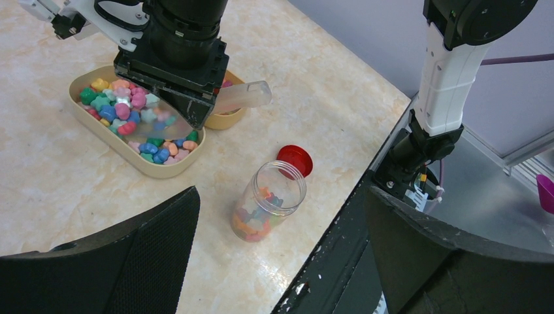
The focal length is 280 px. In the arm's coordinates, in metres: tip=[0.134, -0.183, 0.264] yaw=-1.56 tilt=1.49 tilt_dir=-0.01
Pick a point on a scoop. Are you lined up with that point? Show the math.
Scoop: pixel (249, 95)
Spot straight below the gripper: (211, 287)
Offset right in the picture ≈ -0.005 m, ignoring height (the point only appears right of the landing spot because of the viewpoint)
Offset up in the picture ≈ 0.178 m
Picture right, in the arm's axes = (cos(yaw), sin(yaw)) = (cos(-1.56), sin(-1.56)) = (0.011, -1.000)
Picture up, in the arm's axes = (-sin(yaw), cos(yaw)) = (1.000, 0.011)
Move = offset right × picture right + offset up × picture up = -0.005 × (0.011, -1.000) + 0.178 × (1.000, 0.011) = (0.178, 0.007) m
New position = tip + move = (0.134, -0.183) + (0.178, 0.007) = (0.312, -0.176) m
Distance to move = √(0.178² + 0.007²) = 0.178 m
Lined up (within 0.02 m)? 0.178 ≥ 0.02, so no
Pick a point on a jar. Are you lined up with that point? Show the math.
Jar: pixel (274, 194)
Spot straight below the gripper: (211, 287)
Offset right in the picture ≈ 0.047 m
Offset up in the picture ≈ 0.088 m
Picture right, in the arm's axes = (cos(yaw), sin(yaw)) = (cos(-1.56), sin(-1.56)) = (0.011, -1.000)
Picture up, in the arm's axes = (-sin(yaw), cos(yaw)) = (1.000, 0.011)
Move = offset right × picture right + offset up × picture up = 0.047 × (0.011, -1.000) + 0.088 × (1.000, 0.011) = (0.089, -0.046) m
New position = tip + move = (0.134, -0.183) + (0.089, -0.046) = (0.223, -0.229) m
Distance to move = √(0.089² + (-0.046)²) = 0.100 m
Lined up (within 0.02 m)? 0.100 ≥ 0.02, so no
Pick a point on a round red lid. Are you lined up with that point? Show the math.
Round red lid: pixel (293, 155)
Spot straight below the gripper: (211, 287)
Offset right in the picture ≈ 0.110 m
Offset up in the picture ≈ 0.222 m
Picture right, in the arm's axes = (cos(yaw), sin(yaw)) = (cos(-1.56), sin(-1.56)) = (0.011, -1.000)
Picture up, in the arm's axes = (-sin(yaw), cos(yaw)) = (1.000, 0.011)
Move = offset right × picture right + offset up × picture up = 0.110 × (0.011, -1.000) + 0.222 × (1.000, 0.011) = (0.223, -0.108) m
New position = tip + move = (0.134, -0.183) + (0.223, -0.108) = (0.357, -0.291) m
Distance to move = √(0.223² + (-0.108)²) = 0.248 m
Lined up (within 0.02 m)? 0.248 ≥ 0.02, so no
